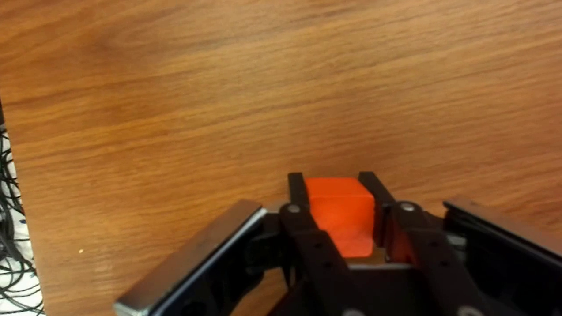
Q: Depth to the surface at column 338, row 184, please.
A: 0.156 m.
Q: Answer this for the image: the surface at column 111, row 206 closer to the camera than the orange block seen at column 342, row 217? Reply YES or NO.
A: NO
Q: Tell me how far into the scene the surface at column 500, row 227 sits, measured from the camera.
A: Its depth is about 0.107 m.
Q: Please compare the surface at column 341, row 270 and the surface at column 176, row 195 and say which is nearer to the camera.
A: The surface at column 341, row 270, it seems.
